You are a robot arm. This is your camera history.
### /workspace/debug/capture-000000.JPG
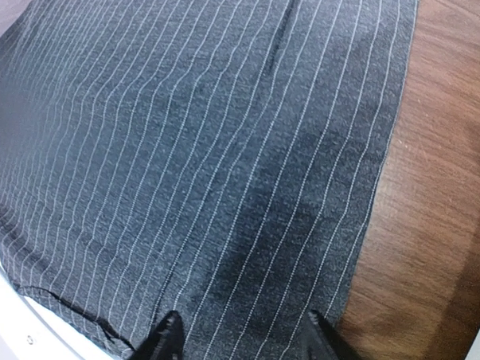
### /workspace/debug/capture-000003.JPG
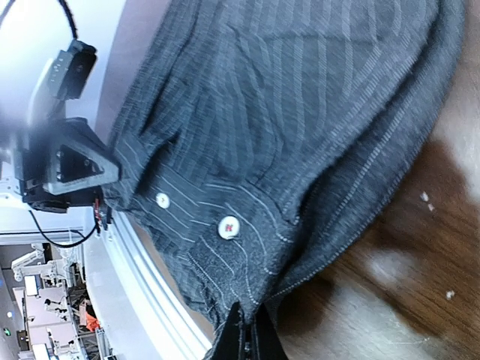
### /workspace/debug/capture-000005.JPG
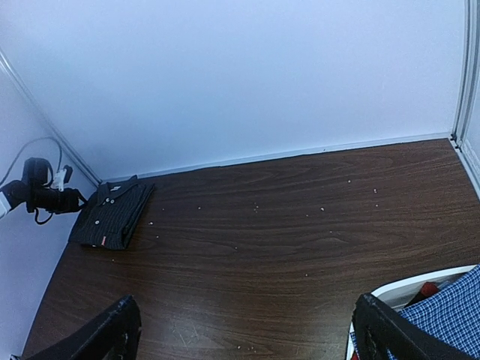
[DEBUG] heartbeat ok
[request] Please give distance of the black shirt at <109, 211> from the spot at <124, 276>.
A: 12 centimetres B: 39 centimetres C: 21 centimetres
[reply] C: 21 centimetres
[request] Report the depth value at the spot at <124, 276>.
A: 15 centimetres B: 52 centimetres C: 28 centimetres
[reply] B: 52 centimetres
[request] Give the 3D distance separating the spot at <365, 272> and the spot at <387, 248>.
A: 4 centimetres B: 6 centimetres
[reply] B: 6 centimetres
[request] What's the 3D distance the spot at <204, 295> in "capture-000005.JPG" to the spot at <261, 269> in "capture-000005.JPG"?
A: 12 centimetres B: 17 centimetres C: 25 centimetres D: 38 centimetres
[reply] A: 12 centimetres
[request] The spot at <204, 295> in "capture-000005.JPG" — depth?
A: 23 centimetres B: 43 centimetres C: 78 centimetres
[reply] B: 43 centimetres
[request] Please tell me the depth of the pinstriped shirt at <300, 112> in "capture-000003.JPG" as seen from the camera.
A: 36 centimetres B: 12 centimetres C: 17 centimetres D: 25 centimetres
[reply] B: 12 centimetres
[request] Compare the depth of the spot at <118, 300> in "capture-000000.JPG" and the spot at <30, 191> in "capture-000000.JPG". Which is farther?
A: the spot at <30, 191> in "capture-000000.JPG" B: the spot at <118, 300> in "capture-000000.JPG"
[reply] A: the spot at <30, 191> in "capture-000000.JPG"
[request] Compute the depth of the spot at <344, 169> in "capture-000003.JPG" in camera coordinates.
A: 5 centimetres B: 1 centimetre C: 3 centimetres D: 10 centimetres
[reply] D: 10 centimetres
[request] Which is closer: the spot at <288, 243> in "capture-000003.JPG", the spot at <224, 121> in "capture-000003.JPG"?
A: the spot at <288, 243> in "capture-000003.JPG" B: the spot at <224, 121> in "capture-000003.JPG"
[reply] A: the spot at <288, 243> in "capture-000003.JPG"
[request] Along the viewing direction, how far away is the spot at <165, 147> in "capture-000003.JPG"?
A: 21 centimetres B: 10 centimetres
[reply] A: 21 centimetres
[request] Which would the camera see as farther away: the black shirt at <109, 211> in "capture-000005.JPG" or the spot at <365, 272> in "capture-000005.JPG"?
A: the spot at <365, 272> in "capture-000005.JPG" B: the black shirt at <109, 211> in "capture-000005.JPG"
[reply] B: the black shirt at <109, 211> in "capture-000005.JPG"
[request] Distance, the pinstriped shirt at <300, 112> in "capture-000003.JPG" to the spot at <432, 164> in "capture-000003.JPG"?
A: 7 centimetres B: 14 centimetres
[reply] A: 7 centimetres
